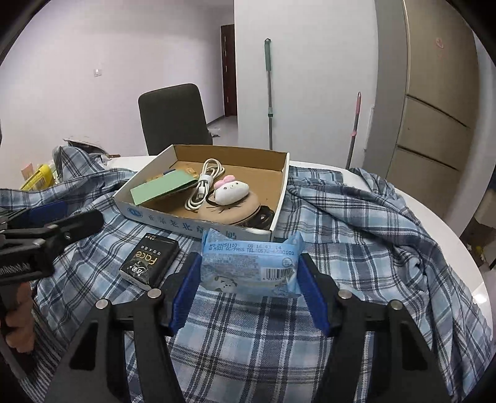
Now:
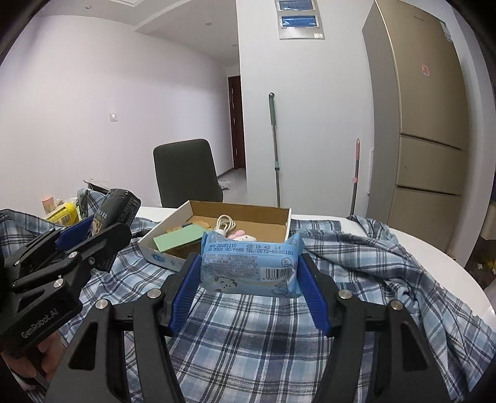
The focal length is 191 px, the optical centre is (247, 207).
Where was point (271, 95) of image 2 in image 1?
[267, 40]
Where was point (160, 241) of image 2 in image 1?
[137, 192]
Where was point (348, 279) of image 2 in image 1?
[354, 239]
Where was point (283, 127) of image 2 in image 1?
[278, 73]
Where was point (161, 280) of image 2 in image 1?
[139, 239]
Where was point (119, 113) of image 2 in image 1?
[104, 68]
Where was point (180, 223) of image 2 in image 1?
[161, 170]
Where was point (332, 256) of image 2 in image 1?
[336, 211]
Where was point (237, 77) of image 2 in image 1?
[231, 25]
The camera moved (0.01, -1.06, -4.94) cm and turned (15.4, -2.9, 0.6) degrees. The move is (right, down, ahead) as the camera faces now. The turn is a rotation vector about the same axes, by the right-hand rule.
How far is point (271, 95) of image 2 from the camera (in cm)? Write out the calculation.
Same point in image 1: (267, 40)
Lens distortion: too large to triangulate
Depth by eye: about 116.4 cm
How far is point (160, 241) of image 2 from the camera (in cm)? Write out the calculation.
Same point in image 1: (137, 192)
Lens distortion: too large to triangulate
Depth by eye: about 30.6 cm
